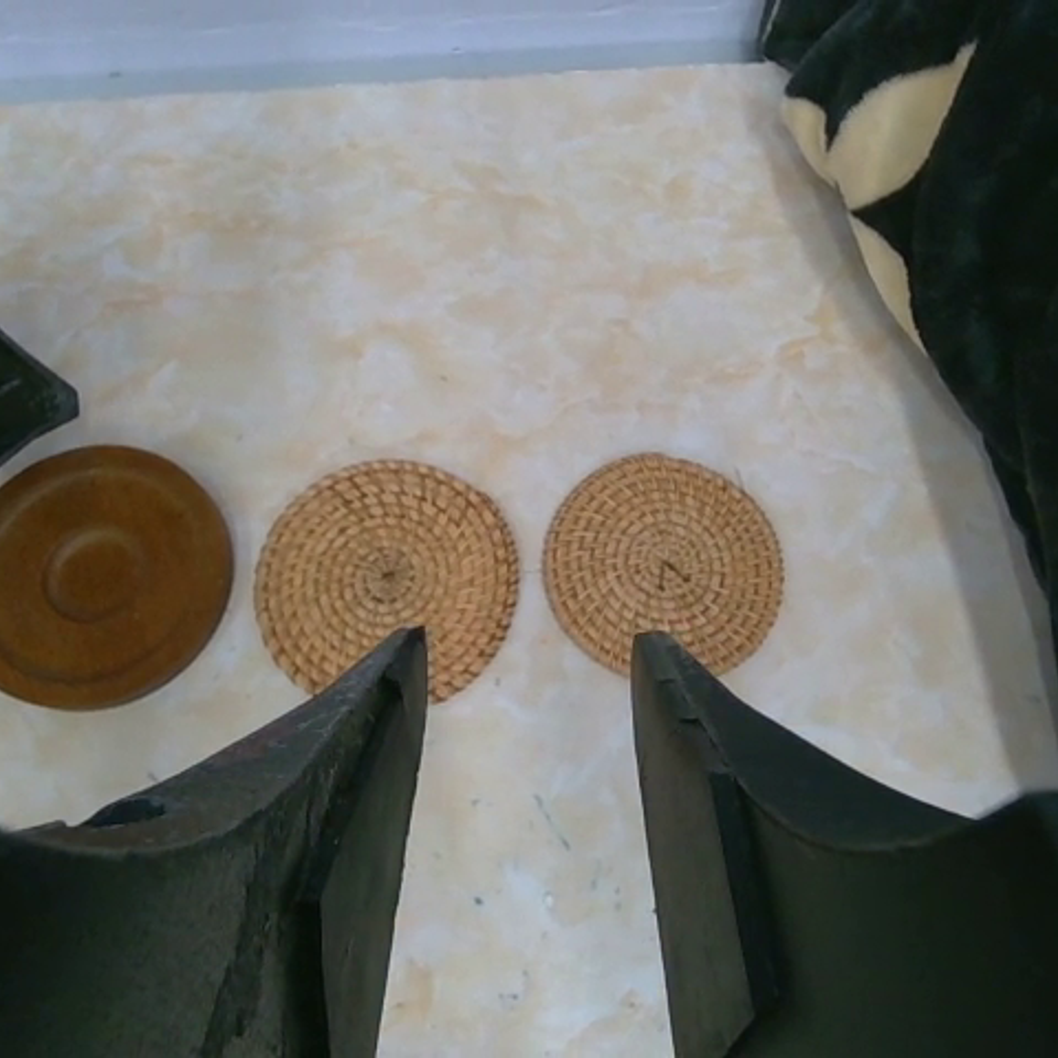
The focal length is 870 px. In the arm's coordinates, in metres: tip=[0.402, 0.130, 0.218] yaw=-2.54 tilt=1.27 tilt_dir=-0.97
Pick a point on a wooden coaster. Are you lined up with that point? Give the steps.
Wooden coaster: pixel (93, 567)
Going straight down, the gripper lands at: (534, 789)
Gap right in the image ≈ -0.179 m
Gap up in the image ≈ 0.084 m
Image right, in the arm's axes = (cos(yaw), sin(yaw)) = (cos(-2.54), sin(-2.54)) = (-0.824, -0.566)
Image up, in the arm's axes = (-sin(yaw), cos(yaw)) = (0.566, -0.824)
Move = gap right * image right + gap up * image up = -0.179 * (-0.824, -0.566) + 0.084 * (0.566, -0.824) = (0.195, 0.032) m
Target = tip + move = (0.402, 0.130) + (0.195, 0.032) = (0.597, 0.162) m
Length of the move = sqrt(0.195^2 + 0.032^2) = 0.198 m
Lined up (within 0.02 m)? 0.198 >= 0.02, so no
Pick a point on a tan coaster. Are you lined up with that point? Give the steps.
Tan coaster: pixel (655, 545)
Going straight down, the gripper lands at: (534, 789)
Gap right in the image ≈ 0.050 m
Gap up in the image ≈ 0.098 m
Image right, in the arm's axes = (cos(yaw), sin(yaw)) = (cos(-2.54), sin(-2.54)) = (-0.824, -0.566)
Image up, in the arm's axes = (-sin(yaw), cos(yaw)) = (0.566, -0.824)
Move = gap right * image right + gap up * image up = 0.050 * (-0.824, -0.566) + 0.098 * (0.566, -0.824) = (0.014, -0.109) m
Target = tip + move = (0.402, 0.130) + (0.014, -0.109) = (0.416, 0.021) m
Length of the move = sqrt(0.014^2 + (-0.109)^2) = 0.110 m
Lined up (within 0.02 m)? 0.110 >= 0.02, so no
